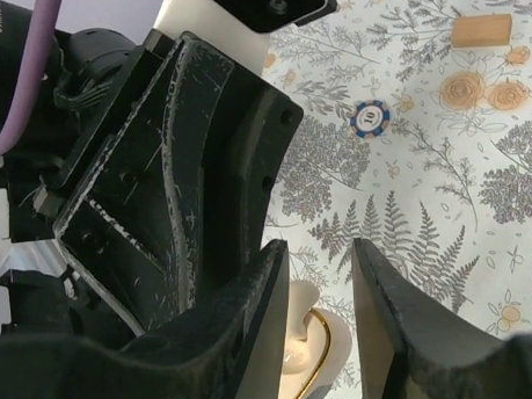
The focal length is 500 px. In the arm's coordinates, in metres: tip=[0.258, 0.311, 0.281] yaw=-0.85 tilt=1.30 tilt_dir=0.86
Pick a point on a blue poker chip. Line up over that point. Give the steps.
Blue poker chip: pixel (370, 118)
Going straight down, the gripper lands at: (492, 337)
Error right in the image: about -0.088 m
Error up in the image: about 0.208 m
Image right, in the arm's axes = (cos(yaw), sin(yaw)) = (cos(-0.85), sin(-0.85)) = (0.660, -0.751)
Image up, in the arm's axes = (-sin(yaw), cos(yaw)) = (0.751, 0.660)
Move = error right * image right + error up * image up = -0.088 * (0.660, -0.751) + 0.208 * (0.751, 0.660) = (0.098, 0.203) m
New position = tip + move = (0.258, 0.311) + (0.098, 0.203) = (0.356, 0.514) m
Distance to move = sqrt(0.098^2 + 0.203^2) = 0.225 m
Lined up before moving (within 0.02 m)? 0.225 >= 0.02, so no
